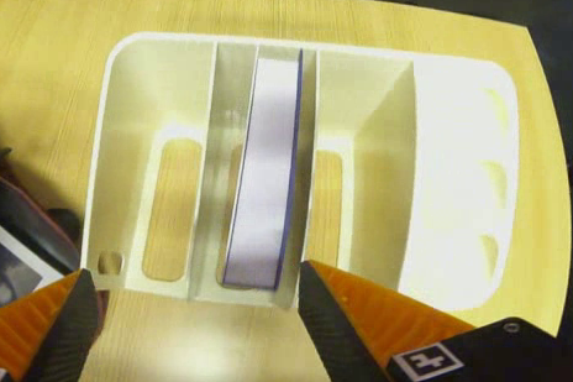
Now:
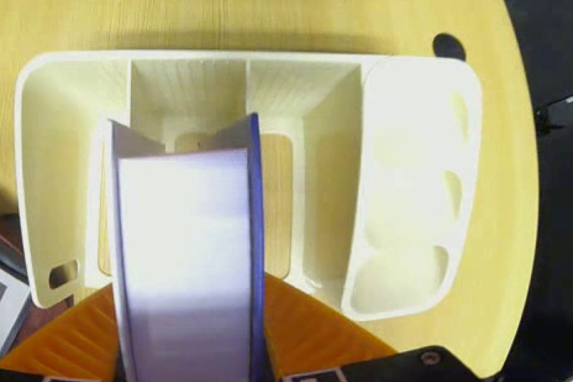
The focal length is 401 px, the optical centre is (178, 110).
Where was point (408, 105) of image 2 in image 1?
[454, 101]
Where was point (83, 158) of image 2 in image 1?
[143, 157]
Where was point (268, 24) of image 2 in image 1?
hidden
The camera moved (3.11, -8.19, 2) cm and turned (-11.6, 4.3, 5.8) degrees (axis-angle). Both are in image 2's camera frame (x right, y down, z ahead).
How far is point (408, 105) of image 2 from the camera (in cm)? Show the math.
Match in image 1: (454, 101)
Lens distortion: too large to triangulate
Depth by eye ~ 25.5 cm
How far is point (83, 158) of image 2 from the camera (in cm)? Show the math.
Match in image 1: (143, 157)
Lens distortion: too large to triangulate
Depth by eye ~ 40.8 cm
